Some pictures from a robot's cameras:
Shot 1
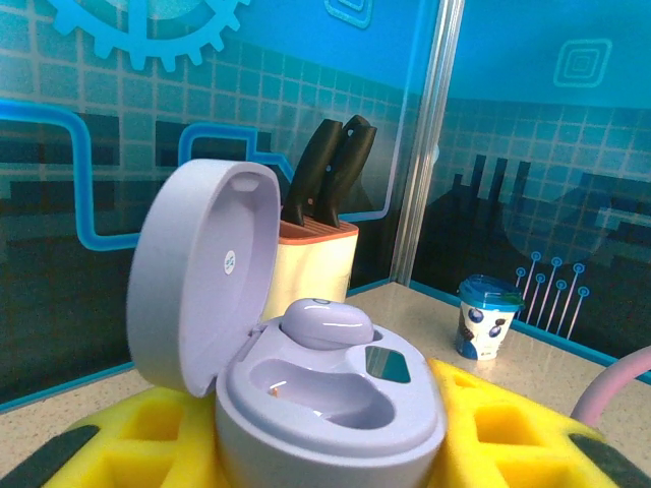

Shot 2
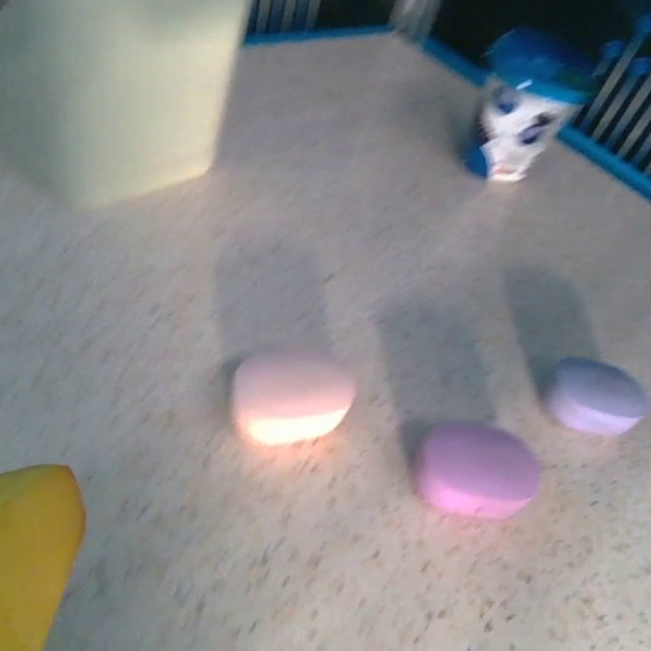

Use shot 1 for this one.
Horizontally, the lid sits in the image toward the left.
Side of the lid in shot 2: right.
